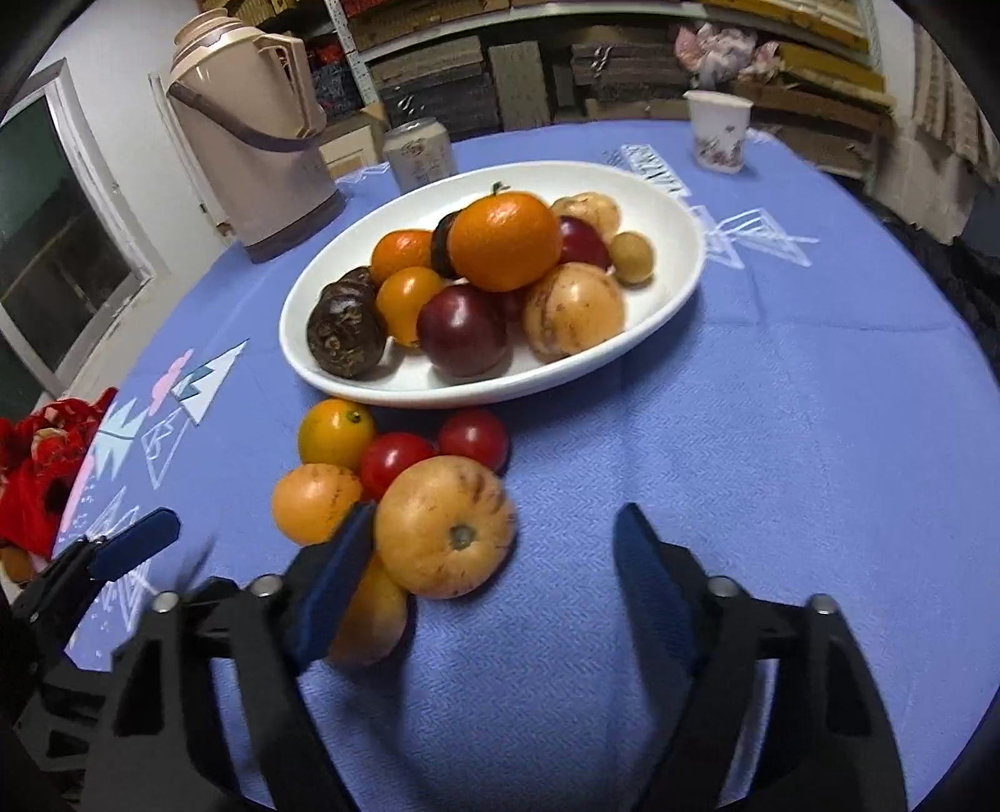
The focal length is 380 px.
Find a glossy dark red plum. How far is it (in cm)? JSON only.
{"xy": [463, 338], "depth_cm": 14.9}
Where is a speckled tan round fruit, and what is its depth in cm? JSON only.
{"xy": [574, 311], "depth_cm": 13.8}
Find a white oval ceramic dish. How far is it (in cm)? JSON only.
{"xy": [685, 250], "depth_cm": 16.9}
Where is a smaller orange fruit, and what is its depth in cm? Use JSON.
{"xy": [410, 305], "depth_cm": 17.1}
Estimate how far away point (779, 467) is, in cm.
12.0
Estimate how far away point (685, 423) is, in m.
0.14
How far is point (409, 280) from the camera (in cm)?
17.2
